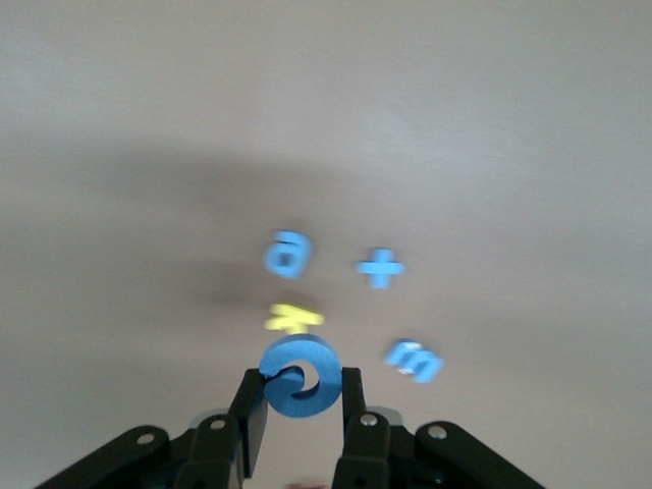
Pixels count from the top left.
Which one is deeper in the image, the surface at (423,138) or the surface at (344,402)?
The surface at (423,138).
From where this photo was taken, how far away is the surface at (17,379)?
310 mm.
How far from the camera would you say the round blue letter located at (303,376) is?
151 mm.
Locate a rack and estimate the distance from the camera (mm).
Not in frame.
